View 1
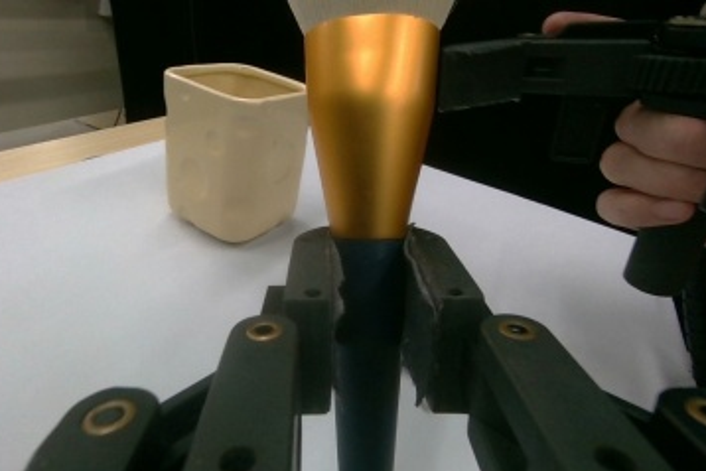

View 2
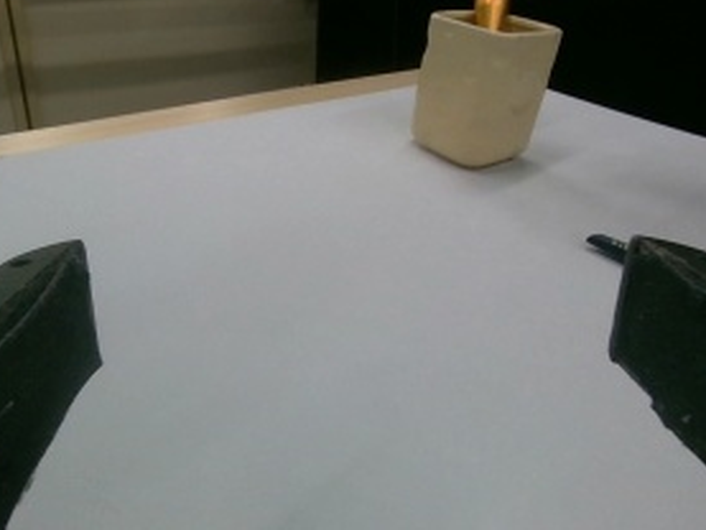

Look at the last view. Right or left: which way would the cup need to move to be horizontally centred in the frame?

left

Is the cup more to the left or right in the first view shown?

left

